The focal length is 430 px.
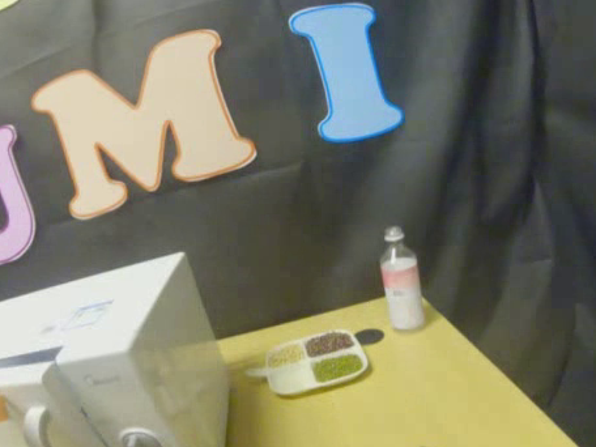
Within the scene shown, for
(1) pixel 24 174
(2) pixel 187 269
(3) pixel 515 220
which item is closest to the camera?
(2) pixel 187 269

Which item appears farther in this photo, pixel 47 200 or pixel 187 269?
pixel 47 200

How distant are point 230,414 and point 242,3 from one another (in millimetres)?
800

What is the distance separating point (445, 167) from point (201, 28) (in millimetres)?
546

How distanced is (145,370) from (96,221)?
1.636ft

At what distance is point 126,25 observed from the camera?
66.5 cm

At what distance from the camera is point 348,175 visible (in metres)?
0.77

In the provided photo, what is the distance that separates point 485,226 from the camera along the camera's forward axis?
82.1cm

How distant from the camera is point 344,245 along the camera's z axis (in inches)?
31.46

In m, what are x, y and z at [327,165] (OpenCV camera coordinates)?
(0.053, -0.122, 0.764)

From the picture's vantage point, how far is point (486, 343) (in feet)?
2.89

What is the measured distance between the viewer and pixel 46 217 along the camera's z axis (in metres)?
0.72

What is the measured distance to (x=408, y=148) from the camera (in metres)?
0.77

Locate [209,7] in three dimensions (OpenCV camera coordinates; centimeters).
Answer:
(-16.1, -46.8, 67.5)

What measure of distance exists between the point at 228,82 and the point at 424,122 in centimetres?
36.9

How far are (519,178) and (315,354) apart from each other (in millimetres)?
581

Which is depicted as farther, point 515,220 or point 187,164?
point 515,220

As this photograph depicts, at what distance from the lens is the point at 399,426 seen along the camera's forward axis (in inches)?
17.38

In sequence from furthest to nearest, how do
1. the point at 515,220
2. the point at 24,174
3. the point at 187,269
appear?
the point at 515,220 > the point at 24,174 > the point at 187,269

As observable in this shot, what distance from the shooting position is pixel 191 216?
75.2 cm

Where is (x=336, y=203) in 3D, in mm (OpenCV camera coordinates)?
(71, -44, 782)

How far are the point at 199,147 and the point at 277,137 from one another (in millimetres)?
140
